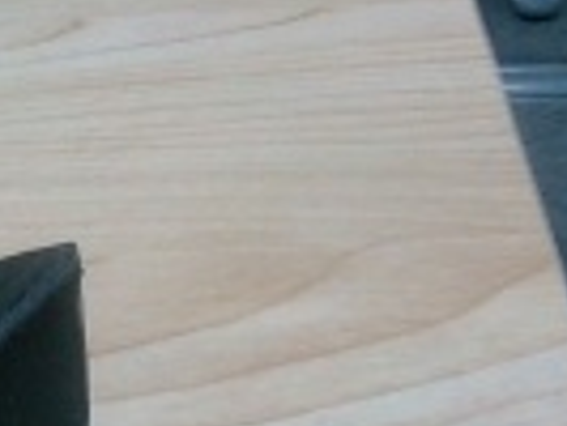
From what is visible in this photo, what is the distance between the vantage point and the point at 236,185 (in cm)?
20.1

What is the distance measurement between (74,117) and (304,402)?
4.05 inches

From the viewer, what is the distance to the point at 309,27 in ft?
0.823

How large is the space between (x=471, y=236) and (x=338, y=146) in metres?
0.041

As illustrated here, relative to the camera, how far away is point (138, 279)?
18.0 cm

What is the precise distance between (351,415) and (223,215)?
0.058 metres

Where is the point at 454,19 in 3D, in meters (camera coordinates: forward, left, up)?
(0.249, -0.046, 0.052)

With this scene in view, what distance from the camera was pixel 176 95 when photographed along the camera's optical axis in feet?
0.752

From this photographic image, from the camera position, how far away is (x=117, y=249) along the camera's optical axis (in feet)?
0.614

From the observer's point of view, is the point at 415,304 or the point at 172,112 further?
the point at 172,112

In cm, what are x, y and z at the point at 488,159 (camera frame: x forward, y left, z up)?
(20.2, -4.5, 1.2)

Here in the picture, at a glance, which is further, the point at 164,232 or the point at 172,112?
the point at 172,112

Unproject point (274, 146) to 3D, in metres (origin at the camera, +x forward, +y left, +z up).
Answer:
(0.211, 0.002, 0.015)

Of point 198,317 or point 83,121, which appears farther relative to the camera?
point 83,121

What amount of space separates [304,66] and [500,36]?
1.217 meters

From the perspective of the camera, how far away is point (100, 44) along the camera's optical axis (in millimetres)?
251

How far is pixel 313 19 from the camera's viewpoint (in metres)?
0.254

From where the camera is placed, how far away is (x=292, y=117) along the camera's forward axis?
219 mm

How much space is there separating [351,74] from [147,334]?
0.307 ft

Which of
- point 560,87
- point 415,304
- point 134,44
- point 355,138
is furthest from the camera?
point 560,87

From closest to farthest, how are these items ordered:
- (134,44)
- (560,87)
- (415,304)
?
(415,304)
(134,44)
(560,87)

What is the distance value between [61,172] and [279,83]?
2.27 inches

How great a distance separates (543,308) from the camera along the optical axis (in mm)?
167
